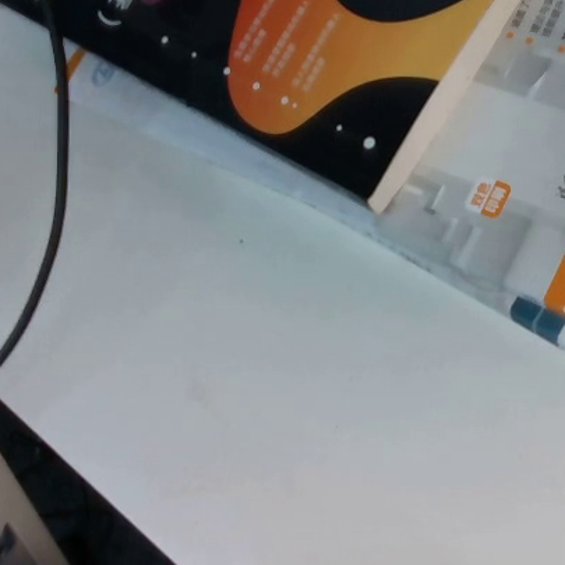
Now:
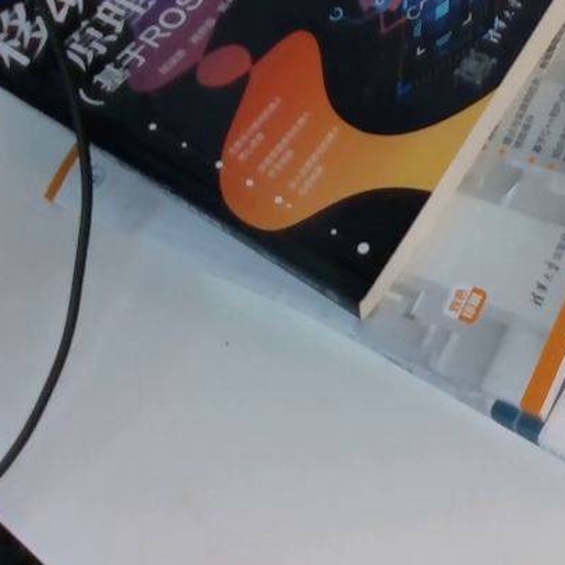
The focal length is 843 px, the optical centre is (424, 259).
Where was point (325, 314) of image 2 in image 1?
[341, 209]
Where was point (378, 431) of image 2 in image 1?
[393, 331]
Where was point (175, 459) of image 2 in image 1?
[184, 356]
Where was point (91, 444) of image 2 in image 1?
[98, 340]
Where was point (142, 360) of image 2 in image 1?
[150, 257]
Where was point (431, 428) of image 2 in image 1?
[447, 329]
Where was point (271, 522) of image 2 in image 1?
[283, 419]
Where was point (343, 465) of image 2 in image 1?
[357, 363]
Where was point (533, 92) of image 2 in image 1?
out of view
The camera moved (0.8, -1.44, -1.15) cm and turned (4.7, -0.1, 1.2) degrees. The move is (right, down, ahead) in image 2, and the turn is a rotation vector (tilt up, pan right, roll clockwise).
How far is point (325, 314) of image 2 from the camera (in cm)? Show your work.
Same point in image 1: (341, 209)
Lens distortion: small
With the camera's turn undone = (341, 209) rotated by (-4.7, 0.1, -1.2) degrees = (342, 280)
Shift in y = 280 - 314 = -34 px
Pixels from centre = 280 - 259 = 21 px
Depth = (focal length · move down - pixels from centre · move ahead) / shift = (843 · (-1.44) - 21 · (-1.15)) / (-34) = (-1213.92 - (-24.15)) / (-34) = -1189.77 / (-34) = 35.0 cm
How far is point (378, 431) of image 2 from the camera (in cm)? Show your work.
Same point in image 1: (393, 331)
Lens distortion: small
With the camera's turn undone = (393, 331) rotated by (-4.7, 0.1, -1.2) degrees = (396, 402)
Shift in y = 402 - 431 = -29 px
Pixels from centre = 402 - 259 = 143 px
Depth = (focal length · move down - pixels from centre · move ahead) / shift = (843 · (-1.44) - 143 · (-1.15)) / (-29) = (-1213.92 - (-164.45)) / (-29) = -1049.47 / (-29) = 36.2 cm
